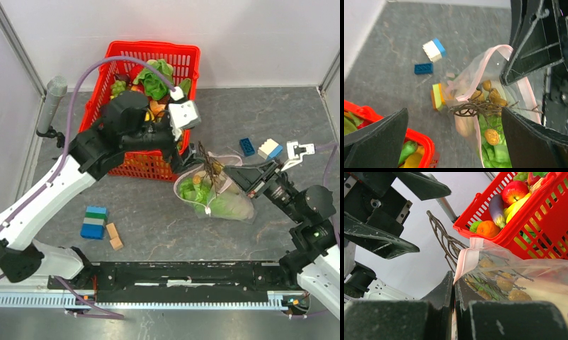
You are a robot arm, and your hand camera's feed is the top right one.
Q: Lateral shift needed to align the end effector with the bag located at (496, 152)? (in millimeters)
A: right: 69mm
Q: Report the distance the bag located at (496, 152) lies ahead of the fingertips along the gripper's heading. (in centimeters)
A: 0.7cm
